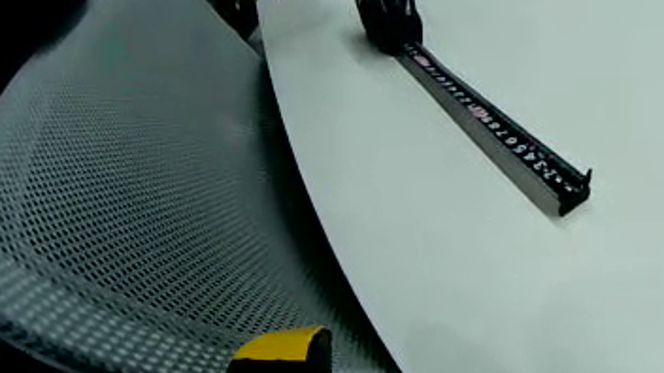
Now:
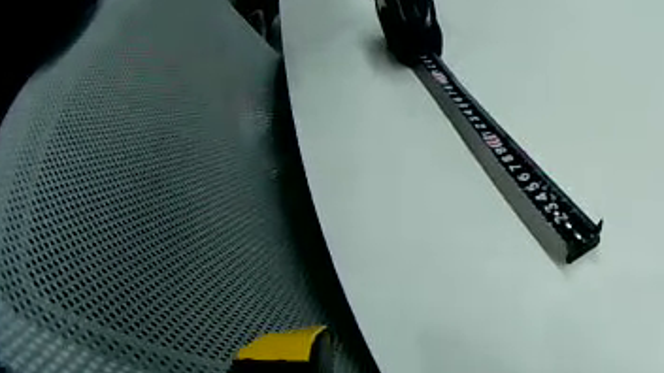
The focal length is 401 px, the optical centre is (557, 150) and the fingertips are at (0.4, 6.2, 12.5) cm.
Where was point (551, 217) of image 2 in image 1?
[541, 173]
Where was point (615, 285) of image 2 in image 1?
[610, 241]
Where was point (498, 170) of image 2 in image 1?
[487, 137]
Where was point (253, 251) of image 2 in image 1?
[247, 229]
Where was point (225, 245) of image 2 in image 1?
[217, 223]
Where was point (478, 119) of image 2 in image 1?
[462, 94]
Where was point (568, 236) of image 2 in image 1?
[559, 189]
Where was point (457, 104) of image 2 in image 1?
[441, 83]
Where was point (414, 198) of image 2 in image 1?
[404, 171]
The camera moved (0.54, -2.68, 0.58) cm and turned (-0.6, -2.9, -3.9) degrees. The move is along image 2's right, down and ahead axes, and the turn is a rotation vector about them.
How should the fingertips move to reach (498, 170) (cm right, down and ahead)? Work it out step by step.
Match in image 1: (487, 137)
Lens distortion: small
Corrected for the turn = (487, 137) rotated by (0.6, 2.9, 3.9) degrees = (509, 129)
Shift in y = 129 - 170 = -41 px
Pixels from centre = 129 - 150 = -21 px
Depth = (focal length × move down - pixels from centre × move ahead) / shift = (401 × (-2.68) - (-21) × 0.58) / (-41) = (-1074.68 - (-12.18)) / (-41) = -1062.5 / (-41) = 25.9 cm
Right of the camera = (x - centre x) × depth / focal length = (498 - 557) × 25.9 / 401 = -3.8 cm
Down from the camera = (y - centre y) × depth / focal length = (170 - 150) × 25.9 / 401 = 1.3 cm
From the fingertips = (right, down, depth) - fingertips = (-3.8, 1.3, 25.9) - (0.4, 6.2, 12.5) = (-4.2, -4.9, 13.4) cm
Between the fingers? no
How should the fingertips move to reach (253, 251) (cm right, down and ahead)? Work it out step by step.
Match in image 1: (247, 229)
Lens distortion: too large to triangulate
Estimated depth ≈ 17.6 cm
Right of the camera ≈ -17.4 cm
Down from the camera ≈ 5.8 cm
From the fingertips = (right, down, depth) - fingertips = (-17.4, 5.8, 17.6) - (0.4, 6.2, 12.5) = (-17.8, -0.4, 5.1) cm
Between the fingers? no
